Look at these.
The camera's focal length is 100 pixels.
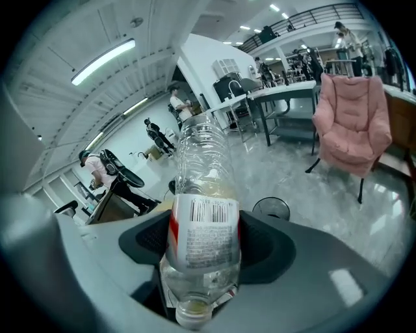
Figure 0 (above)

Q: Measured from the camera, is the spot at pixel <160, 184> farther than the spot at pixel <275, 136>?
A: Yep.
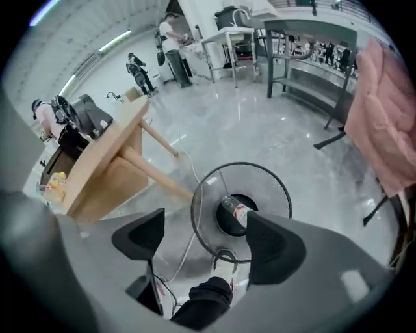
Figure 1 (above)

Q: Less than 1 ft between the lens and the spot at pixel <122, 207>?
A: Nope.
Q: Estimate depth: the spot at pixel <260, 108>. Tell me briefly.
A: Roughly 2.6 ft from the viewpoint.
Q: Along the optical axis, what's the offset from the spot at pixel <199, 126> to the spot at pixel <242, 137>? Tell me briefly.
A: Approximately -0.7 ft.
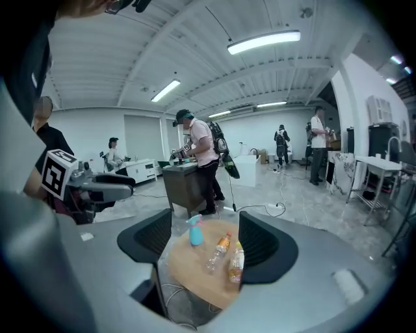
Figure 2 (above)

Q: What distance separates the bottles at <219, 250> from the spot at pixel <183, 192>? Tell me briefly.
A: approx 3.0 ft
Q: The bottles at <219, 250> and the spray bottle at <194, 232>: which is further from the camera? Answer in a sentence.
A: That's the spray bottle.
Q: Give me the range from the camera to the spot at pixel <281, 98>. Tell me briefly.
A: Depth: 8.6 ft.
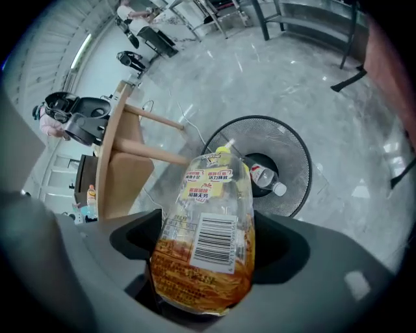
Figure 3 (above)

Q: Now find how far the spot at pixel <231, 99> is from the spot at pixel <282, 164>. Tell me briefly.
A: ~1.5 ft
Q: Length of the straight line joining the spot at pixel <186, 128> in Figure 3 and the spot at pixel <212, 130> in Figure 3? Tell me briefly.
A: About 0.7 ft, straight-line.
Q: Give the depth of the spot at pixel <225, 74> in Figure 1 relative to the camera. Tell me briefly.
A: Around 5.4 ft.
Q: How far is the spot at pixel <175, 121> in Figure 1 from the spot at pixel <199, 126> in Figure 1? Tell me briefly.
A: Around 1.2 ft, point to point.
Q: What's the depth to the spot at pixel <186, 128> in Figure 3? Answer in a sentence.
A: I'd estimate 2.2 ft.
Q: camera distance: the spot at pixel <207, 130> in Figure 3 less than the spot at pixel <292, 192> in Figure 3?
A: Nope.
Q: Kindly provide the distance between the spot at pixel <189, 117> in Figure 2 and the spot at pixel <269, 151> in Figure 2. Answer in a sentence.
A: My estimate is 15.5 ft.
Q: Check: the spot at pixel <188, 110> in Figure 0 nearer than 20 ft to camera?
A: Yep.
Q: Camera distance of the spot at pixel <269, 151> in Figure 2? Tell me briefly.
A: Estimated at 14.6 ft.
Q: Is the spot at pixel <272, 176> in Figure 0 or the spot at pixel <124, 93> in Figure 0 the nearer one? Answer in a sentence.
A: The spot at pixel <272, 176> in Figure 0 is in front.
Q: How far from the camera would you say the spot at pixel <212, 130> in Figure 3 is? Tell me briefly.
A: 1.8 ft from the camera.
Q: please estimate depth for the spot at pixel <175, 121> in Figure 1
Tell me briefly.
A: Maybe 3.4 ft.
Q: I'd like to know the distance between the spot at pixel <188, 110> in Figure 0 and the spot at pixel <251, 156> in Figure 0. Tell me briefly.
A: Around 6.7 ft, point to point.
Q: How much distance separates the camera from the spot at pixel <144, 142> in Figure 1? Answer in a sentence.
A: The camera is 3.3 ft from the spot at pixel <144, 142> in Figure 1.
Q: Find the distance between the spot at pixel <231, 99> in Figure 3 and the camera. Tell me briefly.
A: 1.7 ft, roughly.
